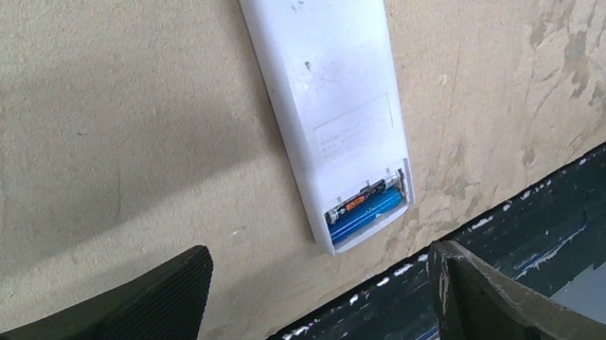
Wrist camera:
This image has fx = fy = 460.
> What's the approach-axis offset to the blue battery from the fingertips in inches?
2.2
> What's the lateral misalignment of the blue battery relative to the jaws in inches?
right 0.9
